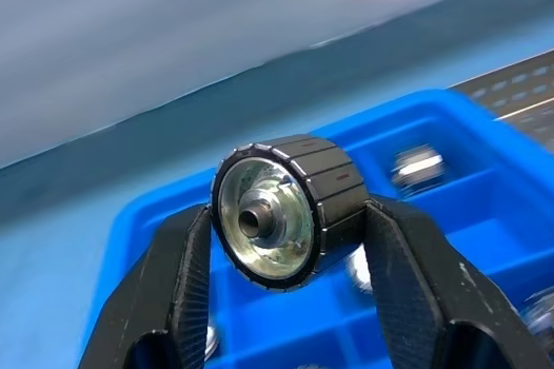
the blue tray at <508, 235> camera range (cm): 20.6
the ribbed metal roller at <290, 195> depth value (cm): 9.4
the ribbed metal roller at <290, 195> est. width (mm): 39
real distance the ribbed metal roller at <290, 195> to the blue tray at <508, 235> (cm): 16.9
